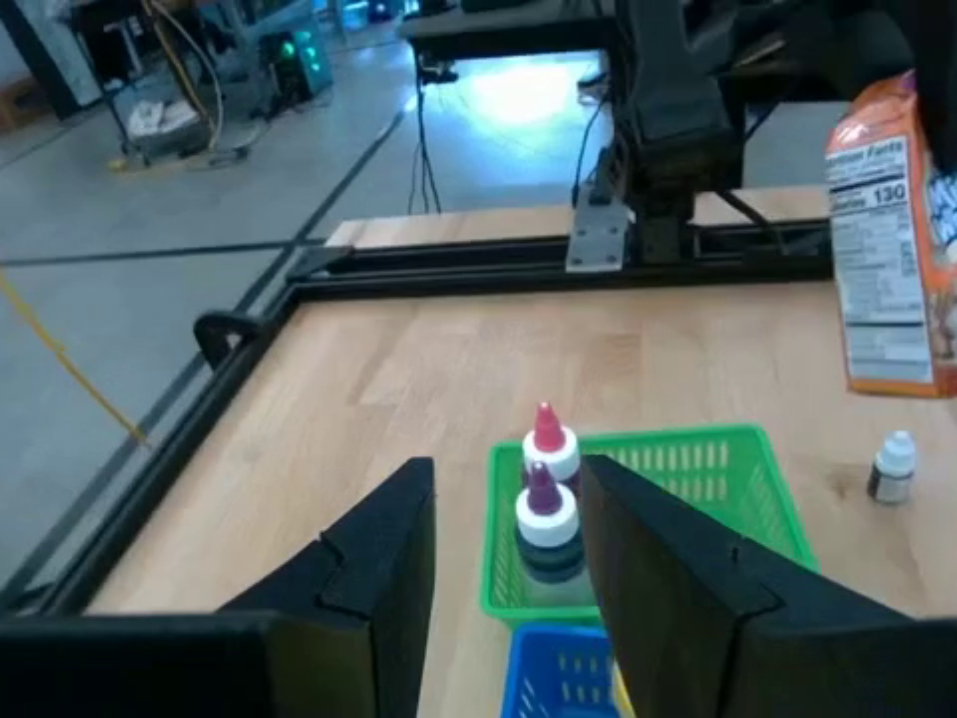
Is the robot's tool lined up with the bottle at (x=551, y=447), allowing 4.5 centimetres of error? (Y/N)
N

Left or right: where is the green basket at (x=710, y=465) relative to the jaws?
right

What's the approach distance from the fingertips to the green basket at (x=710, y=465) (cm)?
22.7

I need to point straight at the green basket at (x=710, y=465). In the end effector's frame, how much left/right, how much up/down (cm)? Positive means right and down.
(14.0, 12.2)

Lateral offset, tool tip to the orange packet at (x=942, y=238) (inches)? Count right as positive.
7.4

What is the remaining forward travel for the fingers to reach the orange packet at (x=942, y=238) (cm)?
16.0

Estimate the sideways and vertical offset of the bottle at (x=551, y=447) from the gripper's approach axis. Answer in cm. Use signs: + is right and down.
(4.0, 8.5)

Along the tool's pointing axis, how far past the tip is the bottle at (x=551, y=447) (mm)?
177

